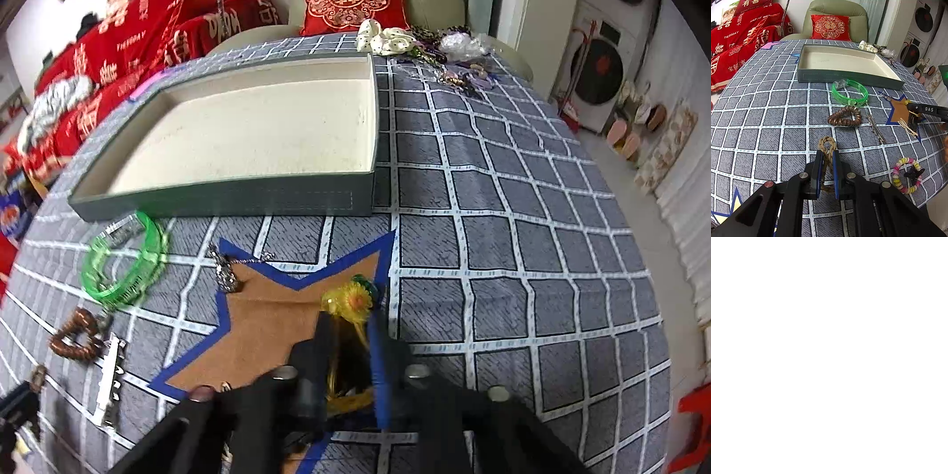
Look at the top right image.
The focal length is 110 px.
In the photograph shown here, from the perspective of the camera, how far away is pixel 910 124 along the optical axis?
0.201 m

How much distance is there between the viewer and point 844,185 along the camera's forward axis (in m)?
0.071

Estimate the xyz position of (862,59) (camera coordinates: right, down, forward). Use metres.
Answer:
(0.128, -0.228, 0.379)

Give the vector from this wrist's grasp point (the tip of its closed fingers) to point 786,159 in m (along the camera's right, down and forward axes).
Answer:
(-0.056, 0.012, 0.007)

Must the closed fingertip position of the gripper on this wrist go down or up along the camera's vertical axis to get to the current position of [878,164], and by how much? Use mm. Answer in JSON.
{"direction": "down", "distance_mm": 25}

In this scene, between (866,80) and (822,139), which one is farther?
(866,80)

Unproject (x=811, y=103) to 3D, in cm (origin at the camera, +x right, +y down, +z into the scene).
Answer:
(-3.3, -2.7, 20.1)

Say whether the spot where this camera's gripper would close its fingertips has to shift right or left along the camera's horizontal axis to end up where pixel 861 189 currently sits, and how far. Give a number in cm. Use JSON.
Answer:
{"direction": "right", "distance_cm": 2.3}

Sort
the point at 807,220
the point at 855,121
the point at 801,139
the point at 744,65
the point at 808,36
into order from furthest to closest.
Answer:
1. the point at 808,36
2. the point at 744,65
3. the point at 855,121
4. the point at 801,139
5. the point at 807,220

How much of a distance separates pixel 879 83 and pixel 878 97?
44 mm

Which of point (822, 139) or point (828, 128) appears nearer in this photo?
point (822, 139)

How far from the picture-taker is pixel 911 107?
219 mm

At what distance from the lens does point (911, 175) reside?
12.6 centimetres

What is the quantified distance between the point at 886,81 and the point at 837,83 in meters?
0.136

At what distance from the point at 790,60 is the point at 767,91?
0.545ft

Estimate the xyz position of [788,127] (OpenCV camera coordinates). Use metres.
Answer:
(-0.064, 0.013, 0.166)

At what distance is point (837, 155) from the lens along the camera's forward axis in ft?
0.355

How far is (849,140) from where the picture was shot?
0.166 m

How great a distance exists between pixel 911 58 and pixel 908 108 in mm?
2011

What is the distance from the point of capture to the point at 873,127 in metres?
0.184

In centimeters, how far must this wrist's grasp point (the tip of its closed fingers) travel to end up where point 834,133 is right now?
4.7

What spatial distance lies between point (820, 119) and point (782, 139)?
0.225 feet

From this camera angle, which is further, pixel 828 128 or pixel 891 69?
pixel 891 69

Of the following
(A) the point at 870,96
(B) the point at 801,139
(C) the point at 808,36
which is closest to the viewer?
(B) the point at 801,139

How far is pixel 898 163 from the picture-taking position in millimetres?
143

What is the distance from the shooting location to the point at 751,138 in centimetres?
14.4

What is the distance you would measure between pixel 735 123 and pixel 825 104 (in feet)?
0.578
